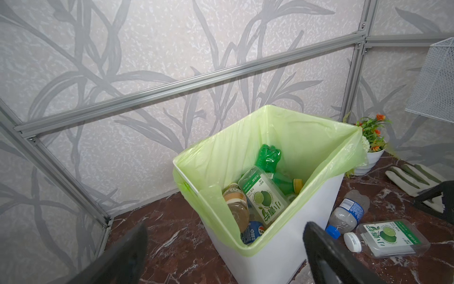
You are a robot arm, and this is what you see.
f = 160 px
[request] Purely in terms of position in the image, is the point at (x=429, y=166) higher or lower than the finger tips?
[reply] Higher
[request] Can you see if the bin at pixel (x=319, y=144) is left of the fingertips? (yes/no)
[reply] No
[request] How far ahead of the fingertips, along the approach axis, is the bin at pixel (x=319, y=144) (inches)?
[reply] ~9.5 in
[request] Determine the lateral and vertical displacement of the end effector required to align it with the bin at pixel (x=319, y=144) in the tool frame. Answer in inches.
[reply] Right 8.1 in; down 2.8 in
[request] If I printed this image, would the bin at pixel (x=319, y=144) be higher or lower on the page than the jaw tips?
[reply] Higher
